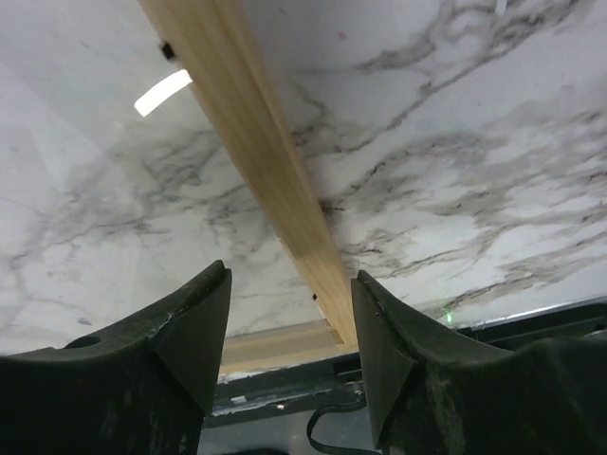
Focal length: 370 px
Would you say point (400, 253) is behind point (215, 266), depth-wise, from the camera's view? Format: JSON
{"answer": true}

Point (558, 200) — depth, in cm? Format: JSON
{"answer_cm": 15.7}

Q: distance between point (503, 209) and point (215, 266), in cm? Format: JSON
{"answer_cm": 12.3}

Please tell me the depth of point (522, 36) as seen from the camera. In cm, please. Format: JSON
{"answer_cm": 10.2}

Depth of point (503, 209) from the viewer, in cm? Format: JSON
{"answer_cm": 16.0}

Looking at this photo, would you say point (78, 150) is nearer to the camera than point (82, 222)? Format: JSON
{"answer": true}

How far do you reckon point (400, 253) is from point (522, 36), in cm? Format: JSON
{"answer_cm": 10.4}

